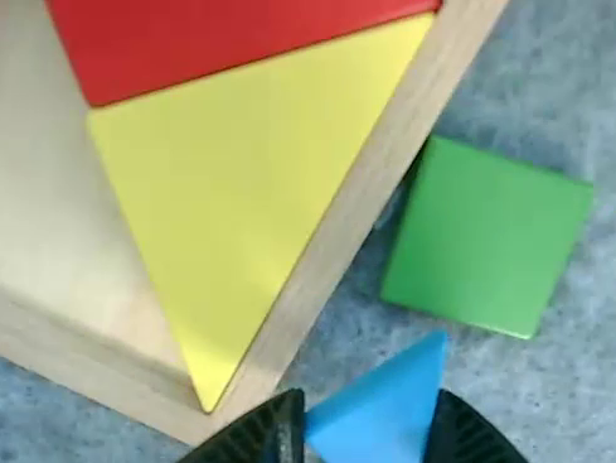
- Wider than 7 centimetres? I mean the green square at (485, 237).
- no
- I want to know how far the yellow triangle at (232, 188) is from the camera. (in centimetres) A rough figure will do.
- 11 centimetres
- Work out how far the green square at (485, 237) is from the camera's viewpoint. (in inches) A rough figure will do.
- 5 inches
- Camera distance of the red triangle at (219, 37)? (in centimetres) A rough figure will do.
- 10 centimetres
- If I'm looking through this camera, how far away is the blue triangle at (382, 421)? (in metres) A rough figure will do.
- 0.11 metres
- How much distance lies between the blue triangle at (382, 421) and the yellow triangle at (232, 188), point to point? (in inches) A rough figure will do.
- 2 inches
